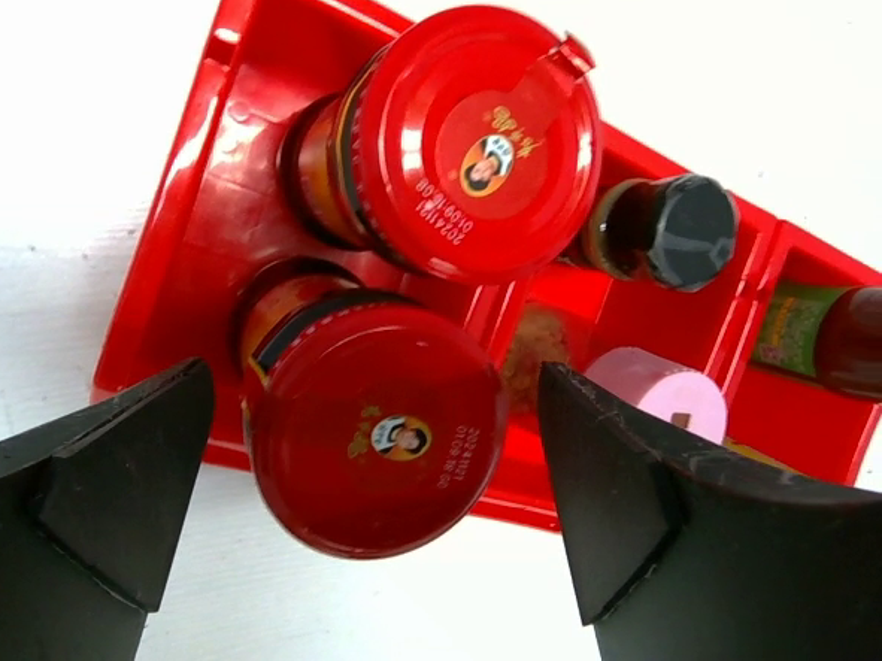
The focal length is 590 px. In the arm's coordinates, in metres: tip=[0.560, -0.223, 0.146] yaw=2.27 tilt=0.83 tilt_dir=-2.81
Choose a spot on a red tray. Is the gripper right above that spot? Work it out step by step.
Red tray: at (293, 33)
Going straight down, the gripper lands at: (372, 374)
Error right in the picture ≈ -0.005 m
Error up in the picture ≈ 0.102 m
Picture right, in the arm's axes = (cos(yaw), sin(yaw)) = (cos(2.27), sin(2.27)) = (-0.644, 0.765)
Picture up, in the arm's axes = (-sin(yaw), cos(yaw)) = (-0.765, -0.644)
Move = error right × picture right + error up × picture up = -0.005 × (-0.644, 0.765) + 0.102 × (-0.765, -0.644) = (-0.075, -0.070) m
New position = tip + move = (0.560, -0.223) + (-0.075, -0.070) = (0.485, -0.293) m
Distance to move = √((-0.075)² + (-0.070)²) = 0.103 m
Lined up (within 0.02 m)? 0.103 ≥ 0.02, so no
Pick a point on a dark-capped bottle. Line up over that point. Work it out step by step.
Dark-capped bottle: at (664, 232)
Going straight down, the gripper lands at: (372, 374)
Error right in the picture ≈ 0.108 m
Error up in the picture ≈ 0.036 m
Picture right, in the arm's axes = (cos(yaw), sin(yaw)) = (cos(2.27), sin(2.27)) = (-0.644, 0.765)
Picture up, in the arm's axes = (-sin(yaw), cos(yaw)) = (-0.765, -0.644)
Move = error right × picture right + error up × picture up = 0.108 × (-0.644, 0.765) + 0.036 × (-0.765, -0.644) = (-0.097, 0.059) m
New position = tip + move = (0.560, -0.223) + (-0.097, 0.059) = (0.463, -0.164) m
Distance to move = √((-0.097)² + 0.059²) = 0.114 m
Lined up already (within 0.02 m)? 0.114 ≥ 0.02, so no
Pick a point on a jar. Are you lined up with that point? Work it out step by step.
Jar: at (452, 164)
Going straight down, the gripper lands at: (372, 374)
Error right in the picture ≈ 0.014 m
Error up in the picture ≈ 0.051 m
Picture right, in the arm's axes = (cos(yaw), sin(yaw)) = (cos(2.27), sin(2.27)) = (-0.644, 0.765)
Picture up, in the arm's axes = (-sin(yaw), cos(yaw)) = (-0.765, -0.644)
Move = error right × picture right + error up × picture up = 0.014 × (-0.644, 0.765) + 0.051 × (-0.765, -0.644) = (-0.048, -0.022) m
New position = tip + move = (0.560, -0.223) + (-0.048, -0.022) = (0.512, -0.245) m
Distance to move = √((-0.048)² + (-0.022)²) = 0.053 m
Lined up (within 0.02 m)? 0.053 ≥ 0.02, so no
